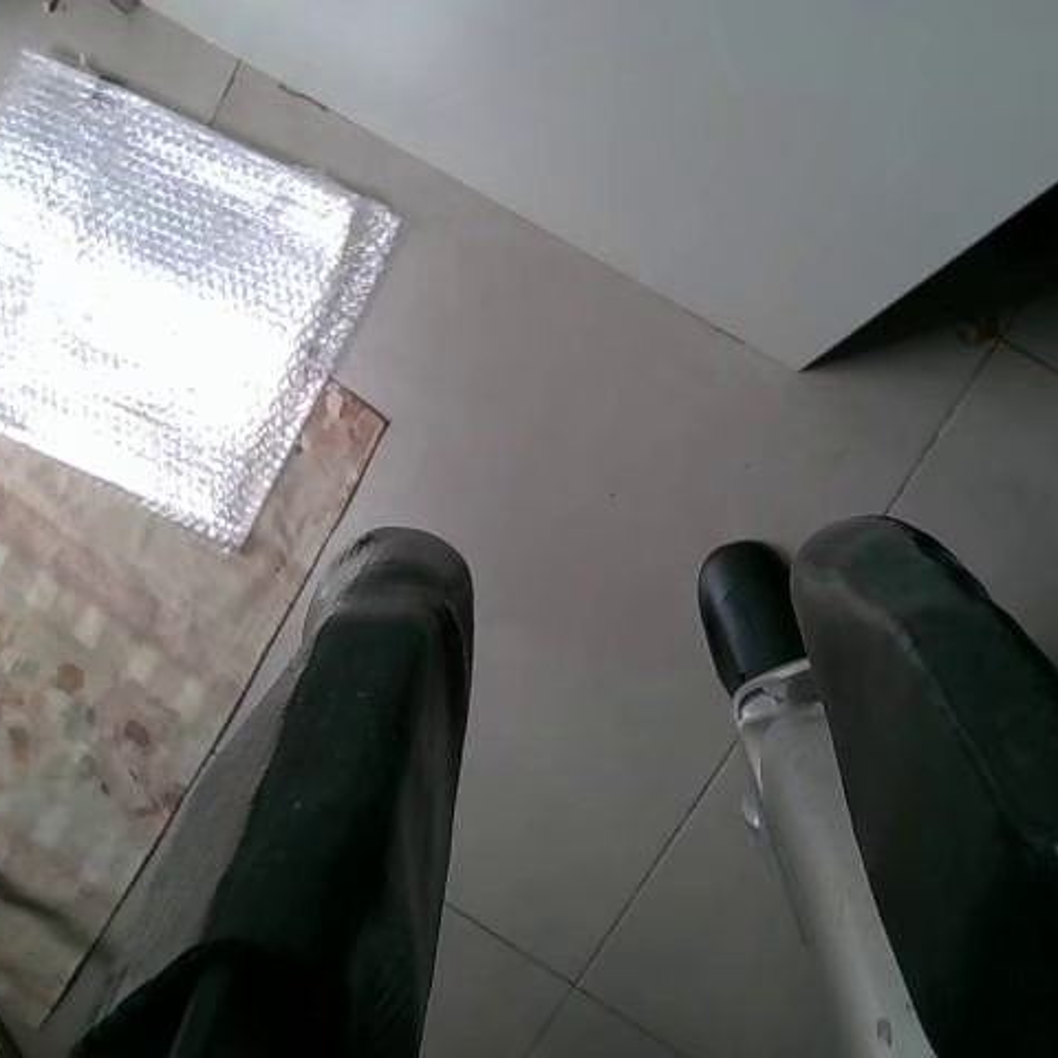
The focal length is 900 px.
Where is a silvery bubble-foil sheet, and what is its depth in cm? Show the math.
Position in the image: (150, 307)
Opposite edges: (54, 458), (215, 134)
Size in the image = sqrt((215 - 54)^2 + (458 - 134)^2) = 362 px
Actual size ≈ 29.0 cm
Depth = focal length * actual size / size in the image = 900 * 29.0 / 362 = 72.1 cm
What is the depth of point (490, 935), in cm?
72.3
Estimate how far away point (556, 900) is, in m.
0.71
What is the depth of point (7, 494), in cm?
74.0
